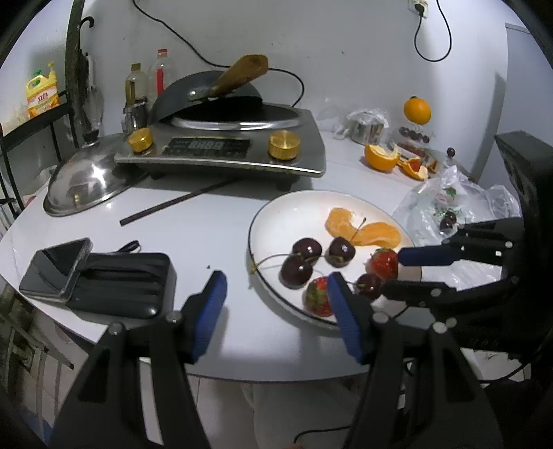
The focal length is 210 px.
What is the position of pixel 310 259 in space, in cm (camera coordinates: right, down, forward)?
(3.2, 3.4, 19.2)

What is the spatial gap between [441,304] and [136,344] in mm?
160

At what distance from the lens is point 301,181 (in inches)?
14.10

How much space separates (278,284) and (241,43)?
695mm

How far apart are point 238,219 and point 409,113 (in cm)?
62.0

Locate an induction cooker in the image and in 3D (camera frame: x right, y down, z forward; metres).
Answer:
[225,152], at (-0.066, -0.092, 0.263)

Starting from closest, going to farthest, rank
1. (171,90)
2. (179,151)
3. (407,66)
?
(179,151) < (171,90) < (407,66)

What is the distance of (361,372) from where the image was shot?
13.1 cm

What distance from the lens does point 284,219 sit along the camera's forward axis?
25.0 cm

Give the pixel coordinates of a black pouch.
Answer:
(118,283)

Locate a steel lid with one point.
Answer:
(83, 183)

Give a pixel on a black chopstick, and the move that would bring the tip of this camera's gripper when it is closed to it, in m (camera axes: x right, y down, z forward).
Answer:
(164, 205), offset (-0.156, -0.059, 0.139)

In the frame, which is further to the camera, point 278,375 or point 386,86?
point 386,86

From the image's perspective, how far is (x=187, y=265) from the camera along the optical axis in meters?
0.202

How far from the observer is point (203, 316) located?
0.081 metres

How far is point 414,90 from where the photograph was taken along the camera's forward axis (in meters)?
0.542

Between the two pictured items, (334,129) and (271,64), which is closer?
(271,64)

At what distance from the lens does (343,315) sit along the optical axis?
9.0 cm

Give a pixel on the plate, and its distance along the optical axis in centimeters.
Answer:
[294, 214], 25.8 centimeters

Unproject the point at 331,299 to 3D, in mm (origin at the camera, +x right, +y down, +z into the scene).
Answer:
(31, 43, 109)

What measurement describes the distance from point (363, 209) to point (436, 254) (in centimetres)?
13.2

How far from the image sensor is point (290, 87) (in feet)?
1.905
